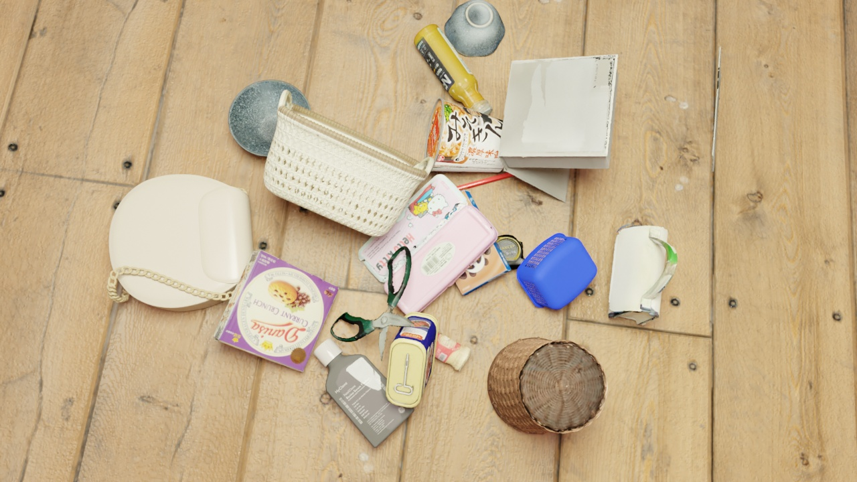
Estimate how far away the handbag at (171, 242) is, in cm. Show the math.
Edge pixels: (108, 242), (252, 242)
True span ≈ 22.7 cm
Span in pixels = 252 − 108 = 144 px
Focal length ≈ 610 px
Depth = focal length × true span / span in pixels = 610 × 22.7 / 144 = 96.2 cm
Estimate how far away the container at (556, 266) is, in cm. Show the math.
Edge pixels: (527, 295), (585, 248)
True span ≈ 12.0 cm
Span in pixels = √((585 − 527)² + (295 − 248)²) = 75 px
Depth = focal length × true span / span in pixels = 610 × 12.0 / 75 = 97.6 cm
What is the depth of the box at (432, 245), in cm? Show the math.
Edge pixels: (385, 291), (472, 206)
True span ≈ 19.5 cm
Span in pixels = √((472 − 385)² + (291 − 206)²) = 122 px
Depth = focal length × true span / span in pixels = 610 × 19.5 / 122 = 97.5 cm
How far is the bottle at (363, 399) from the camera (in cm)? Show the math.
Edge pixels: (320, 344), (394, 429)
True span ≈ 17.8 cm
Span in pixels = √((394 − 320)² + (429 − 344)²) = 113 px
Depth = focal length × true span / span in pixels = 610 × 17.8 / 113 = 96.1 cm
